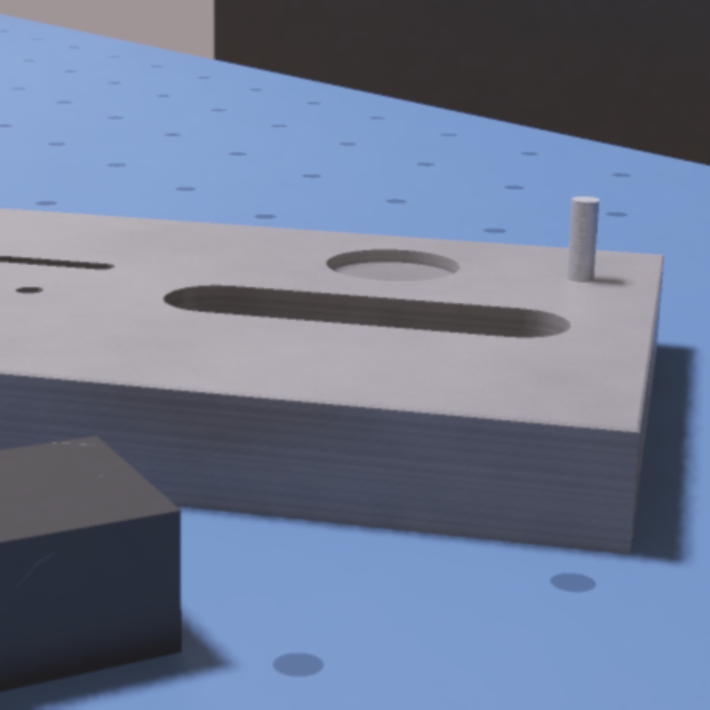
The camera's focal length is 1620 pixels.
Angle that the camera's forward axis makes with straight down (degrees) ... 73
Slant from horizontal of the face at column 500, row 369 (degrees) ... 0
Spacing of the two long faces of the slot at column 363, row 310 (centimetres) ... 2.3
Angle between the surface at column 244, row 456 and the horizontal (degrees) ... 90
